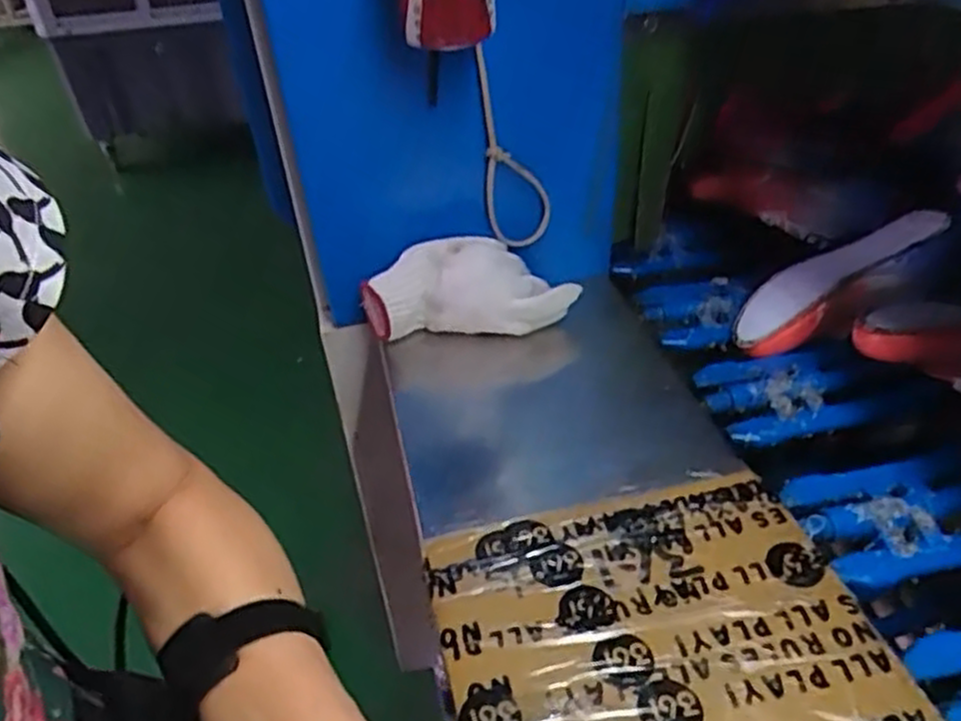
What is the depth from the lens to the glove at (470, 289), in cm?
67.7
